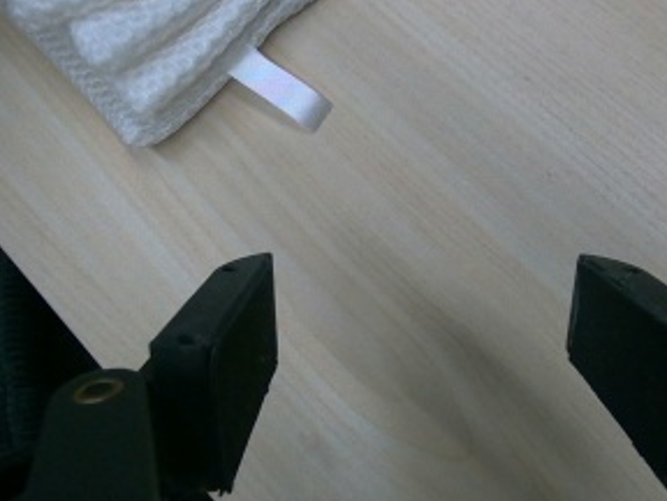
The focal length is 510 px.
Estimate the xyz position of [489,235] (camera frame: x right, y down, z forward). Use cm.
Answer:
(4.3, -0.4, 13.5)

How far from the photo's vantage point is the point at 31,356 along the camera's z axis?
6.96 inches

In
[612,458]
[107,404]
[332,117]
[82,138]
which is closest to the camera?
[107,404]

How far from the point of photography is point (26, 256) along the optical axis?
169 millimetres

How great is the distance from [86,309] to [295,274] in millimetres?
67

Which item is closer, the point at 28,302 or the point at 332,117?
the point at 332,117

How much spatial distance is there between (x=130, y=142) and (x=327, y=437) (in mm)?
109

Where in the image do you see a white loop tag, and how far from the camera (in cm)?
(283,89), 15.2 cm

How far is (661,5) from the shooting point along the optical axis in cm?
13.1

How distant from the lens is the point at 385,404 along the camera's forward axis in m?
0.14

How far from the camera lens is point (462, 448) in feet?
0.43

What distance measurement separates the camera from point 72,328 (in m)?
0.16

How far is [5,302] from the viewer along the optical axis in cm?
18.1

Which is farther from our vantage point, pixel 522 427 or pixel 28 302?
pixel 28 302

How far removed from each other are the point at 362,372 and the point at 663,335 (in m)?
0.08

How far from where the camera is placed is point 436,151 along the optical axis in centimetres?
14.1

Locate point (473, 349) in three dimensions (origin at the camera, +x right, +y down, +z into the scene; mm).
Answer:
(38, 27, 133)

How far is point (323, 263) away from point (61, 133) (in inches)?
3.87
